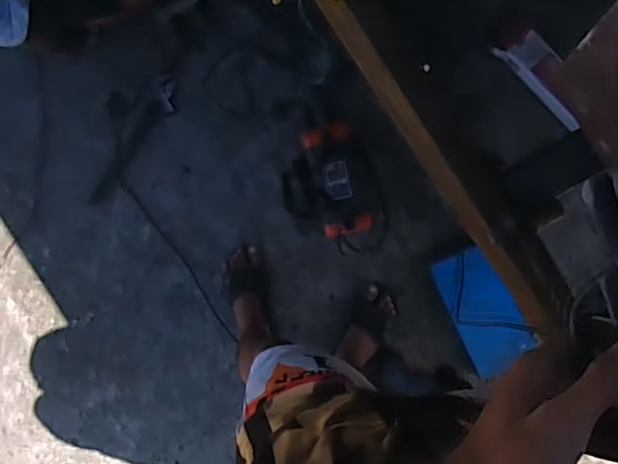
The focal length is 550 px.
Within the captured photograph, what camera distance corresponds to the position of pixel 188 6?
4.052 feet

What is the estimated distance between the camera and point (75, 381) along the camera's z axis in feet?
4.607

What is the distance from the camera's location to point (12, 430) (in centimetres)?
145.0

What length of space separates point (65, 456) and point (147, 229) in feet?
2.164

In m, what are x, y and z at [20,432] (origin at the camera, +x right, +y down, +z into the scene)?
(-0.782, 0.544, 1.446)

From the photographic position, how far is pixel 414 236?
4.468 ft

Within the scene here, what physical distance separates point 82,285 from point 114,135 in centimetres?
38.7

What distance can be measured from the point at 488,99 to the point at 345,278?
54.5cm

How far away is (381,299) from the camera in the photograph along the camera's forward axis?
130.9 centimetres

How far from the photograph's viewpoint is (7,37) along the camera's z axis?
42.46 inches

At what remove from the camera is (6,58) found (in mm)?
1292

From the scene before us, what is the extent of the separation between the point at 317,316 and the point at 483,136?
0.588 m

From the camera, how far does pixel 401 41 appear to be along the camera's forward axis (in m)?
1.315

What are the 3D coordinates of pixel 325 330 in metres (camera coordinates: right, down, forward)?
(0.039, 0.239, 1.330)

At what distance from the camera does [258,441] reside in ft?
1.688

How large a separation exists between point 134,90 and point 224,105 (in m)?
0.213

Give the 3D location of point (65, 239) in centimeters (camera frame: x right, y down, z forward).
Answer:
(-61.0, 2.0, 135.0)

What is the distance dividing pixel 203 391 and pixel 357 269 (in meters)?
0.490
